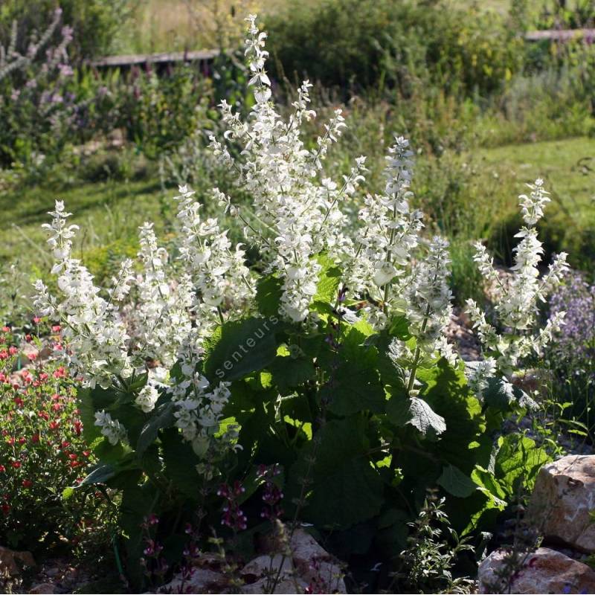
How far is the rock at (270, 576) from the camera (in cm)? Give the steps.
Opposite edges: (241, 587), (308, 587)
Actual span ≈ 21.4 cm
Apparent span = 308 − 241 = 67 px
Focal length ≈ 890 px
Depth = focal length × actual span ÷ apparent span = 890 × 21.4 ÷ 67 = 284.3 cm
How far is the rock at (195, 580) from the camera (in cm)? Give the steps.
Opposite edges: (161, 586), (226, 586)
Actual span ≈ 21.1 cm
Apparent span = 226 − 161 = 65 px
Depth = focal length × actual span ÷ apparent span = 890 × 21.1 ÷ 65 = 288.9 cm
